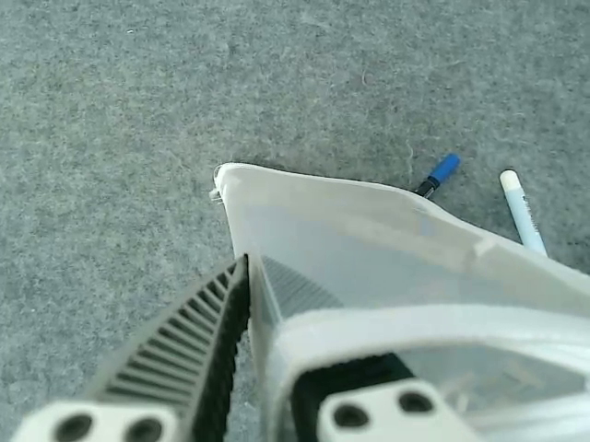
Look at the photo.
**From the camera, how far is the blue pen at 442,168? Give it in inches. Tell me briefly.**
I'd estimate 11.3 inches.

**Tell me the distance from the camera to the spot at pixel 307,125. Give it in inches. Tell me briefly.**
The camera is 11.5 inches from the spot at pixel 307,125.

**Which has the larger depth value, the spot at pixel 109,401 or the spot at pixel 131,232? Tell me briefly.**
The spot at pixel 131,232 lies farther out.

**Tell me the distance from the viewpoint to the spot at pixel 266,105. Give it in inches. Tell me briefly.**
That's 11.6 inches.

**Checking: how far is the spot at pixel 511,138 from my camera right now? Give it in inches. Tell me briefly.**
Around 11.6 inches.

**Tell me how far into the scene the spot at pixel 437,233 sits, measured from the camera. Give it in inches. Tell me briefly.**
10.5 inches.

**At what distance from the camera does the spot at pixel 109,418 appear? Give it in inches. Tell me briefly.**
Looks like 2.8 inches.

